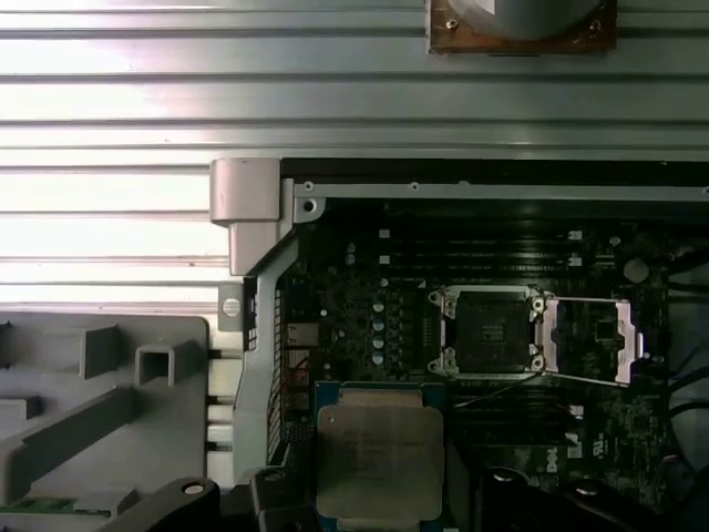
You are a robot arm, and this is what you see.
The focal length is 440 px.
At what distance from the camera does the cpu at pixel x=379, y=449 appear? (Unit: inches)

about 5.8 inches

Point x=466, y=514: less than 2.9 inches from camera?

nope

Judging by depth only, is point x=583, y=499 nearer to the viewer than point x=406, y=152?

yep

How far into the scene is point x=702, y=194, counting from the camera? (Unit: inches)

about 8.0 inches

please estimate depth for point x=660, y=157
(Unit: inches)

about 14.6 inches

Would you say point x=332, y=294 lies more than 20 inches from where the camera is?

nope

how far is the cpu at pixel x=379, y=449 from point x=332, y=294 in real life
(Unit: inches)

about 8.4 inches

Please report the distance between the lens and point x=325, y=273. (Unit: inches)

about 14.0 inches

